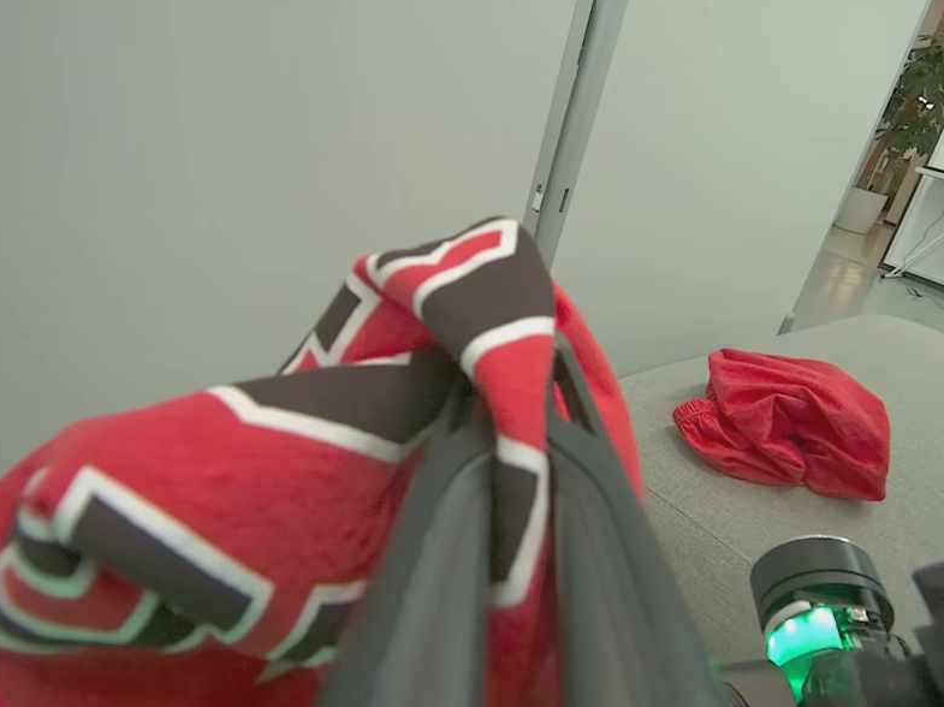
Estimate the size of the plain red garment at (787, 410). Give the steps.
Real size ~ 11.2 cm
Opposite edges: (773, 484), (797, 359)
Size in pixels = sqrt((797 - 773)**2 + (484 - 359)**2) = 127 px
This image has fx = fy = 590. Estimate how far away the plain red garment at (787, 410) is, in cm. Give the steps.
Depth = focal length * real size / size in pixels = 590 * 11.2 / 127 = 52.0 cm
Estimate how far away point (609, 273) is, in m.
0.940
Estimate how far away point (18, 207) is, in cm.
42.9
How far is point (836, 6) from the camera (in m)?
1.009
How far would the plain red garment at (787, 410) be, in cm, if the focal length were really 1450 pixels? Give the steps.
Depth = focal length * real size / size in pixels = 1450 * 11.2 / 127 = 127.9 cm
